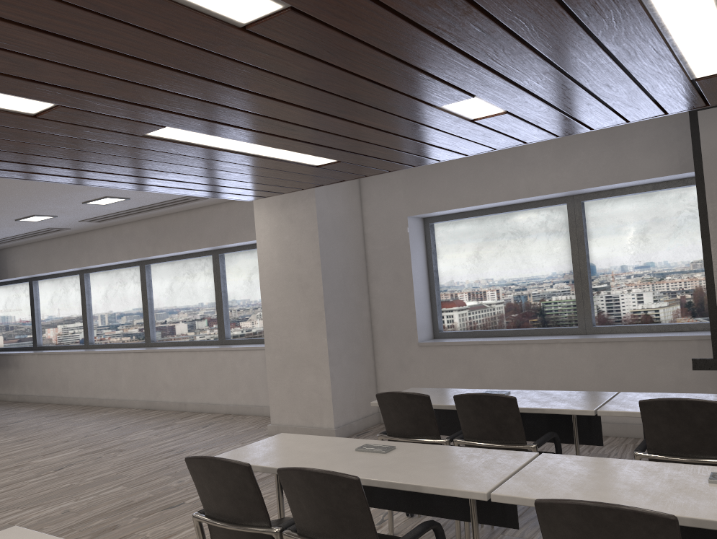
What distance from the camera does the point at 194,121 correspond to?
3.17 meters

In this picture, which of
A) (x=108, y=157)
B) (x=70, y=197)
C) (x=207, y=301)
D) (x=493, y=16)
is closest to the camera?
(x=493, y=16)

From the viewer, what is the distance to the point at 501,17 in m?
2.23

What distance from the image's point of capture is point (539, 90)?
3.15 meters

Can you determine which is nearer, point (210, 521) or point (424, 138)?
point (210, 521)

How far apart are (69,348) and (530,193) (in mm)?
9128

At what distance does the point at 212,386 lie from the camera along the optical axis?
9.08m

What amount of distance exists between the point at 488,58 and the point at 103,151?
2225 millimetres

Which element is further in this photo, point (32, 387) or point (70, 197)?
point (32, 387)

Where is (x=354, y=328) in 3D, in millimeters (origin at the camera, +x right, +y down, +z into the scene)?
(-49, 668, 7219)

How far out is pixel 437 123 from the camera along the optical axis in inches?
142

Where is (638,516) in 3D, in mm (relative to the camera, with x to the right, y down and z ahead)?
(731, 645, 1670)

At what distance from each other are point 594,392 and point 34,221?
7981 mm

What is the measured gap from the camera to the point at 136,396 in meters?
10.1

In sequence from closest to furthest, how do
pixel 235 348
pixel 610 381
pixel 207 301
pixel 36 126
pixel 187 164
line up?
pixel 36 126, pixel 187 164, pixel 610 381, pixel 235 348, pixel 207 301

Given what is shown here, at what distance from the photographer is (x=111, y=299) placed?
11099mm

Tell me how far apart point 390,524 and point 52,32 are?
10.8ft

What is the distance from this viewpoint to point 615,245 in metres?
6.36

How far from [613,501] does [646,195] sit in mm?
4714

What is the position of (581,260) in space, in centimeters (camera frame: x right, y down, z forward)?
(227, -9, 650)

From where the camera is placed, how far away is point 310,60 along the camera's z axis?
2.49 m

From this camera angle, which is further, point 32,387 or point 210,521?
point 32,387

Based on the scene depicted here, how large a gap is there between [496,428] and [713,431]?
42.3 inches
